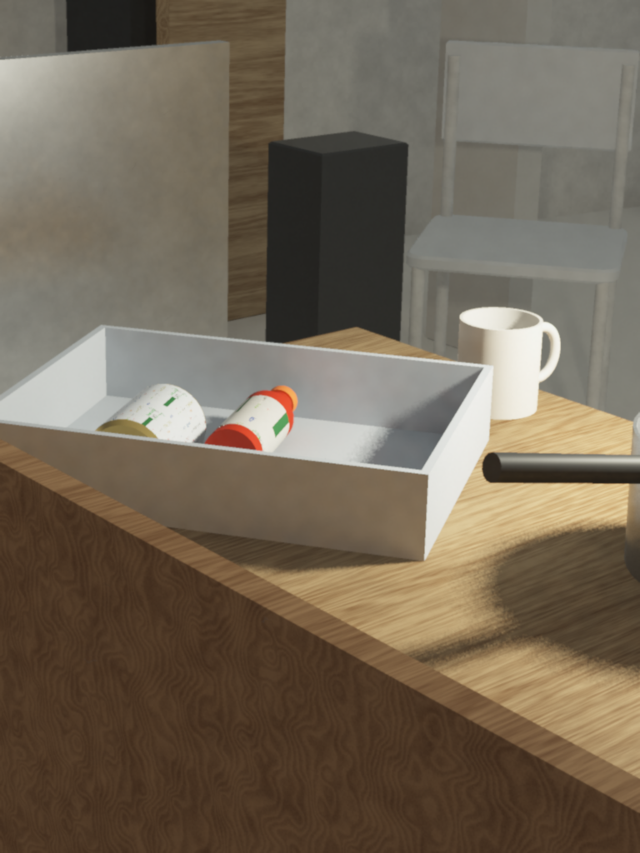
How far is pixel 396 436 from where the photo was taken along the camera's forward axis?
1636 mm

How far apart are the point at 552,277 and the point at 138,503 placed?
2.159 m

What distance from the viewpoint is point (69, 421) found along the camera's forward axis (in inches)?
64.73

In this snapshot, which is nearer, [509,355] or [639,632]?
[639,632]

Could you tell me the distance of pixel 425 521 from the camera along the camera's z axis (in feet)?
4.461

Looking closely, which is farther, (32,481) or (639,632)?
(639,632)

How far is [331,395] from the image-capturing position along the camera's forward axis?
1.665 m

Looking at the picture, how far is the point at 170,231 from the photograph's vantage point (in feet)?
6.916

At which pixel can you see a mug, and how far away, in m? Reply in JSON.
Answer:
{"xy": [508, 356], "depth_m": 1.678}

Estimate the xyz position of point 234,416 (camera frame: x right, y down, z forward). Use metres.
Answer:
(-0.077, -0.009, 1.527)

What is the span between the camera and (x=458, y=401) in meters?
1.632

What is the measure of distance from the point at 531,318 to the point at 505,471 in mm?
565

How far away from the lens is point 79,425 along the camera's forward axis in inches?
64.76

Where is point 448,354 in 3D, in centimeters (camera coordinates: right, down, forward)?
(33.5, -18.7, 442.2)

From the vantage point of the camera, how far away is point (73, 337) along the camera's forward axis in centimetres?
205.6

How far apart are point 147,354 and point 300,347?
0.161m

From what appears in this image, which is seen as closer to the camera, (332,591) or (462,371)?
(332,591)

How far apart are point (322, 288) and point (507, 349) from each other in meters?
1.480
